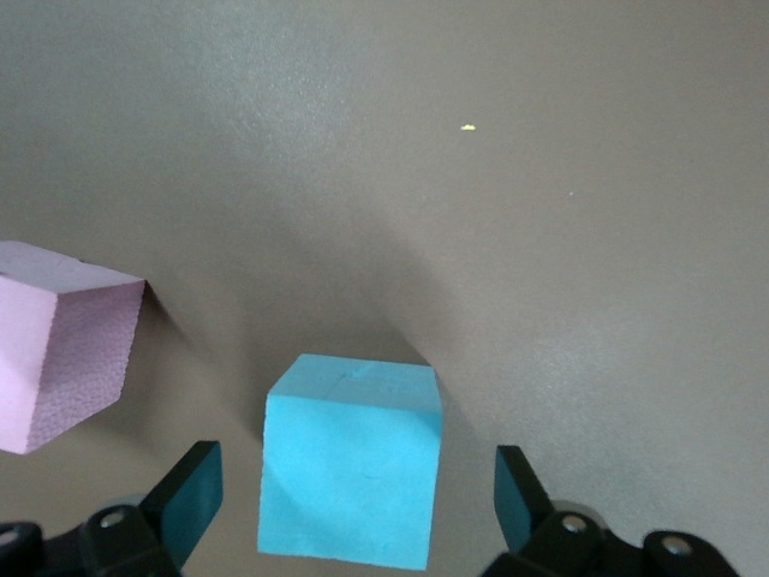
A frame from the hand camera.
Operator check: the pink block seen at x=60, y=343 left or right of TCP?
left
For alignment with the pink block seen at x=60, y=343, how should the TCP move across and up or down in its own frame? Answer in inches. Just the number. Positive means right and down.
[-4.2, -1.7]
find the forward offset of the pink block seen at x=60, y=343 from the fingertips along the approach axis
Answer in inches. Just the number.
0.2
